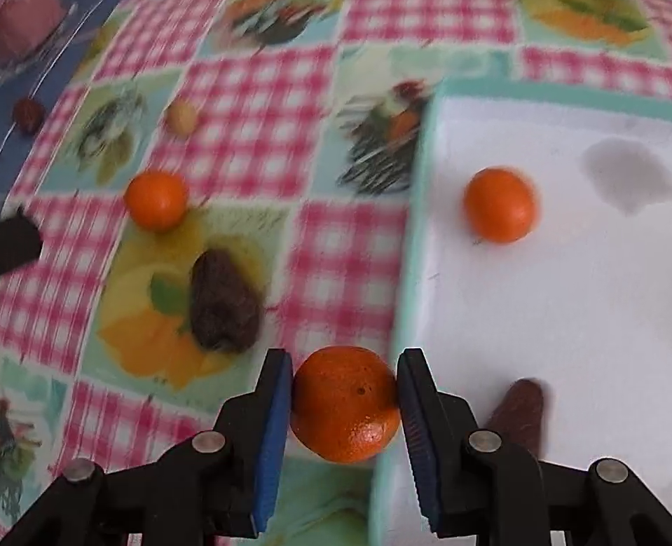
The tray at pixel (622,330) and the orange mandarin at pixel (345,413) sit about 140 mm from each other.
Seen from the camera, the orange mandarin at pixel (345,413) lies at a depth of 116 mm.
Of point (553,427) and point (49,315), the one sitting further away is point (49,315).
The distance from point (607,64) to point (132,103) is 356 mm.
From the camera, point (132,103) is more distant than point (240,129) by 41 mm.
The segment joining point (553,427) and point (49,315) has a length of 303 mm.
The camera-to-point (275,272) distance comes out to 221 mm.
